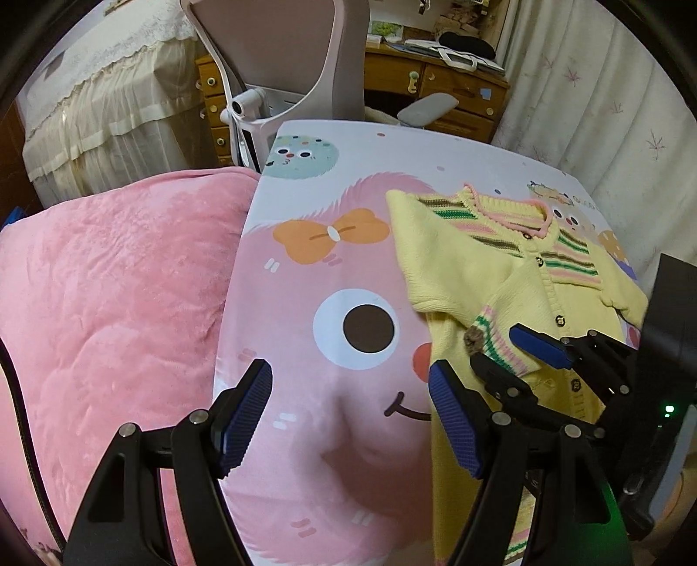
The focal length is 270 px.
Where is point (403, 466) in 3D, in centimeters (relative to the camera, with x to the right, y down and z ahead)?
(4.1, 12.3, 16.2)

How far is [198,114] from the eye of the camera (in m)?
0.854

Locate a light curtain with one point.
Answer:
(588,109)

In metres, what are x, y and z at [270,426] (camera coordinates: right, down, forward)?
(-0.055, 0.094, 0.170)

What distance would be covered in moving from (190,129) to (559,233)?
1313mm

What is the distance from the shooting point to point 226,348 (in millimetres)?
196

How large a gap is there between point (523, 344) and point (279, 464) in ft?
0.662

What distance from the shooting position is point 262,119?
0.434 meters

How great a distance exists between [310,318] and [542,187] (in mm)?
463

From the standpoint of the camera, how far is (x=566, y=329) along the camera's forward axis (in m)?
0.209

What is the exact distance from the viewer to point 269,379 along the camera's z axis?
0.113 metres

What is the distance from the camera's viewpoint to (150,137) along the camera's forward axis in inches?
29.92

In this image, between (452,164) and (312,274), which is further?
(452,164)

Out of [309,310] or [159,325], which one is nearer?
[309,310]

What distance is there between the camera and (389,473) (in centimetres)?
15.9

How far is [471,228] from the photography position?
26.6cm

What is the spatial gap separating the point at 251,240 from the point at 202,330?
0.642 ft

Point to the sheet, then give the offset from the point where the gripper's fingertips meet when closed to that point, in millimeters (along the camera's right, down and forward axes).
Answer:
(296, 348), offset (-38, 6, 70)

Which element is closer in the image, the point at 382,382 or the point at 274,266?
the point at 382,382
